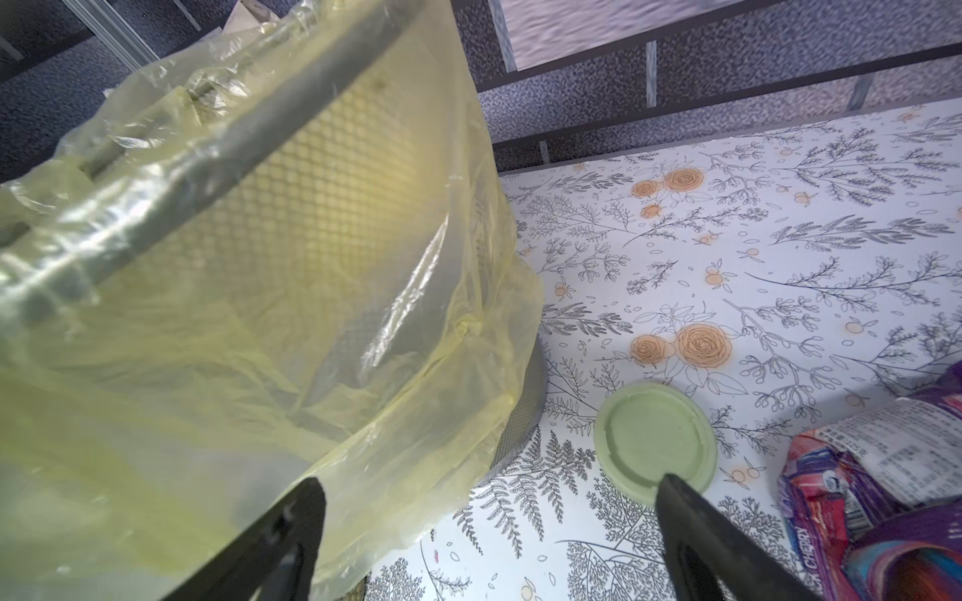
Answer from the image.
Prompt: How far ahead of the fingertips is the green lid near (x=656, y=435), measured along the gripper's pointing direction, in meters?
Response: 0.12

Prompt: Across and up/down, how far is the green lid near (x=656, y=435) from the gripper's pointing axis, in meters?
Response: 0.12 right / 0.10 down

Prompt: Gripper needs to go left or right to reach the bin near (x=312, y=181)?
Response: left

